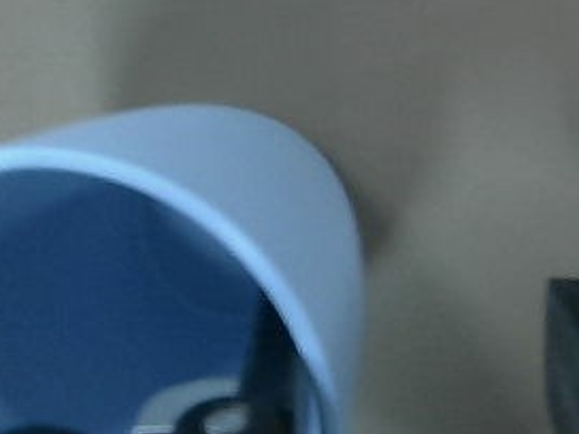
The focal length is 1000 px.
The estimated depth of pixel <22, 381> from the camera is 0.201 metres.
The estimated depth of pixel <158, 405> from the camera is 0.126 metres.
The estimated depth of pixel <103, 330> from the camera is 0.226 metres.
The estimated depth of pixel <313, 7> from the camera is 0.222 metres.
